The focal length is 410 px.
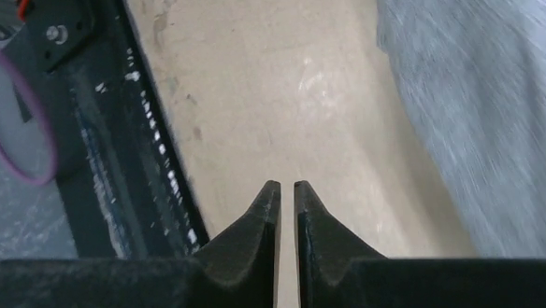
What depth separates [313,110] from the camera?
0.205 metres

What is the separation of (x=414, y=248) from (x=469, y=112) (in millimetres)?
71

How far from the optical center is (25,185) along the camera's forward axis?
332mm

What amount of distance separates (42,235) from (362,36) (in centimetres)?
28.7

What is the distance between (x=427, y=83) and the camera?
146 mm

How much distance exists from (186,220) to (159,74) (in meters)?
0.094

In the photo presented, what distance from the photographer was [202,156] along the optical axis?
245 millimetres

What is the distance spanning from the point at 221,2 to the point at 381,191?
0.451 ft

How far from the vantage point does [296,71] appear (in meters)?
0.208

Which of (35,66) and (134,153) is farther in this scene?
(35,66)

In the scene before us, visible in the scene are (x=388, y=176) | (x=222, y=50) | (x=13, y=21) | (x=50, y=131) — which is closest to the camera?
(x=388, y=176)

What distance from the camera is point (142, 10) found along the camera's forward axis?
0.860 feet

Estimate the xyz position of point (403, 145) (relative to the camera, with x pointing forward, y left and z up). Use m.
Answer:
(0.182, -0.059, 0.004)

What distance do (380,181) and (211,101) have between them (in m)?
0.109

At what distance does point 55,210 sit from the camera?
313 millimetres

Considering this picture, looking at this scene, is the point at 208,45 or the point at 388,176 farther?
the point at 208,45

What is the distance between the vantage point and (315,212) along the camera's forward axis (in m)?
0.109

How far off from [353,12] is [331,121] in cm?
5.3

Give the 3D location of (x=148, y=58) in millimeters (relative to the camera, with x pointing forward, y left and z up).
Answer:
(263, 80, 62)

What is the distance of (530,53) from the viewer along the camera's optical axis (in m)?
0.133

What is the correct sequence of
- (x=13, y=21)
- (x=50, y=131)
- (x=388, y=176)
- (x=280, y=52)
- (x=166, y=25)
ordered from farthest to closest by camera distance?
(x=13, y=21) → (x=50, y=131) → (x=166, y=25) → (x=280, y=52) → (x=388, y=176)

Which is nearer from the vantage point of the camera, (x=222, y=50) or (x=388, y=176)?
(x=388, y=176)

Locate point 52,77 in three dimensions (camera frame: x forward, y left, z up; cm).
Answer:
(30.5, 16.3, 5.7)
